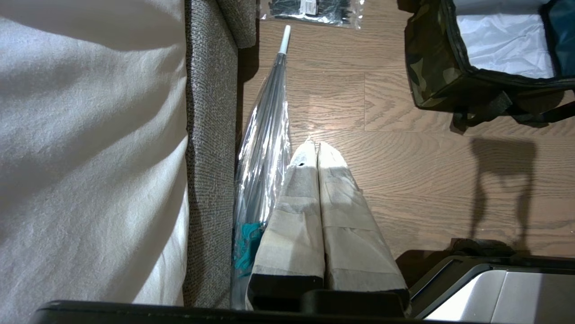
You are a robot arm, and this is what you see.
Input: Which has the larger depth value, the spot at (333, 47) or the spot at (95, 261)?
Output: the spot at (333, 47)
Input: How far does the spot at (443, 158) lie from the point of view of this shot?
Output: 61.9 centimeters
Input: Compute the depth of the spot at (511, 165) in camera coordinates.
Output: 61.1 centimeters
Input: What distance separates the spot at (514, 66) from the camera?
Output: 61.7 centimeters
